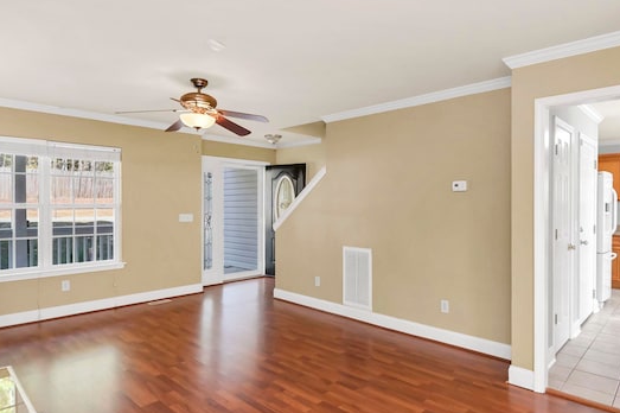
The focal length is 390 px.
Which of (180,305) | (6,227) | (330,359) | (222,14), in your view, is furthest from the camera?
(180,305)

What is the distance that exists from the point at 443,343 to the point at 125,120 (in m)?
4.93

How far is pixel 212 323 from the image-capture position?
4685 millimetres

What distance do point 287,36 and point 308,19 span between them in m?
0.28

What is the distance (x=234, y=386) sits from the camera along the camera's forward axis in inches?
121

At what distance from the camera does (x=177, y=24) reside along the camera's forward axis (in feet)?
8.49

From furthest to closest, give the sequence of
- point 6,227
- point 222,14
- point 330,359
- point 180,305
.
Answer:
point 180,305, point 6,227, point 330,359, point 222,14

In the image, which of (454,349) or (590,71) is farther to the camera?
(454,349)

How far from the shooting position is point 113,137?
5375mm

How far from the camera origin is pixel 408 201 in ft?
14.2

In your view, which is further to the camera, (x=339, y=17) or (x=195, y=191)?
(x=195, y=191)

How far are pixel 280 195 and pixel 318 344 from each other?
12.6 ft

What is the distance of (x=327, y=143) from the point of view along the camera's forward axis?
5210mm

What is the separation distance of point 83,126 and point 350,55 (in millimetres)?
3847

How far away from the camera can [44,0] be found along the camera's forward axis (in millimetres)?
2303

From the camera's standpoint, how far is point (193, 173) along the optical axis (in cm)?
627

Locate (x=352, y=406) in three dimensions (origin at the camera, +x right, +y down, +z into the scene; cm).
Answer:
(31, 142, 276)

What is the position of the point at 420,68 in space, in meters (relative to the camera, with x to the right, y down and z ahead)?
(0.96, -1.20, 3.35)

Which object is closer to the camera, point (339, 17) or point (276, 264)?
point (339, 17)

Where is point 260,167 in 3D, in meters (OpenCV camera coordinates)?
(-0.98, -0.76, 7.67)

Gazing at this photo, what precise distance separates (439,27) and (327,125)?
2.70m

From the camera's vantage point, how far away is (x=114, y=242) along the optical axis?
547 centimetres

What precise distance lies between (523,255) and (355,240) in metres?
2.18
